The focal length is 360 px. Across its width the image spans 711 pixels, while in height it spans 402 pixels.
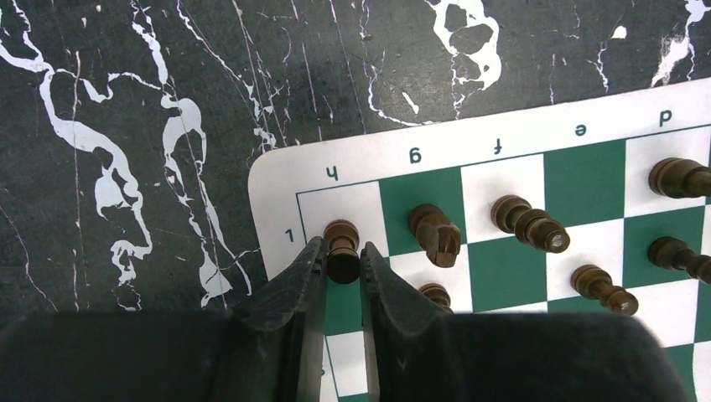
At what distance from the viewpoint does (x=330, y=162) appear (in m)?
0.160

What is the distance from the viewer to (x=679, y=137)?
0.158m

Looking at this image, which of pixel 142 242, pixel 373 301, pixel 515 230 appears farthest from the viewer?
pixel 142 242

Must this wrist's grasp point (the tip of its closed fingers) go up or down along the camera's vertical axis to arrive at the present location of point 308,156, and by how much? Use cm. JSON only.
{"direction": "up", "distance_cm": 3.9}

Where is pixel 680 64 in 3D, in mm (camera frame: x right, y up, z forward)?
(140, 60, 152)

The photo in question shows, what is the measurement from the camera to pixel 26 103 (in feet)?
0.508

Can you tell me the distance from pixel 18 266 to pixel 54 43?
10.7 centimetres

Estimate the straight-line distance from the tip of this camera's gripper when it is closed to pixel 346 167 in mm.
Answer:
36

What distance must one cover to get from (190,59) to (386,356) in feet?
0.479

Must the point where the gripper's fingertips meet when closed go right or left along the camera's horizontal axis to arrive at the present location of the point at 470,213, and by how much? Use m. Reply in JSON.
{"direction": "right", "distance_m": 0.058}

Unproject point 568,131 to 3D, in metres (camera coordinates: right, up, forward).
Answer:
(0.096, 0.032, 0.157)

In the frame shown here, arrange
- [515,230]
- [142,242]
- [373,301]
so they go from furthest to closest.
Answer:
[142,242] → [515,230] → [373,301]

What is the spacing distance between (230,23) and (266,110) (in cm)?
3.7

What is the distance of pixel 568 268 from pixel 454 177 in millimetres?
74

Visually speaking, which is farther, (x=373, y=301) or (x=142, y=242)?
(x=142, y=242)

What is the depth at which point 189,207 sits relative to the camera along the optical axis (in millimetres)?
166

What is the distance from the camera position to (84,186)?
0.537ft

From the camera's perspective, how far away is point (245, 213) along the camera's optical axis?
6.57 inches

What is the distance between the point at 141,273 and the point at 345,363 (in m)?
0.110

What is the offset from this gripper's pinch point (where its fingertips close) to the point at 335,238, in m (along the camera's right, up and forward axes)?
(-0.003, 0.003, 0.005)

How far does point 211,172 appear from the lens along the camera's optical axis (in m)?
0.162

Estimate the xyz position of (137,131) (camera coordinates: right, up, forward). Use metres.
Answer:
(-0.093, 0.032, 0.158)

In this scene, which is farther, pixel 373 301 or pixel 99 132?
pixel 99 132

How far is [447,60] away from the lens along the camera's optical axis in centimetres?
15.1

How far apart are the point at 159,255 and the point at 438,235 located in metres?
0.130

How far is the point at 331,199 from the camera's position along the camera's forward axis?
16.5 cm

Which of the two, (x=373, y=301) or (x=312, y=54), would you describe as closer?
(x=373, y=301)
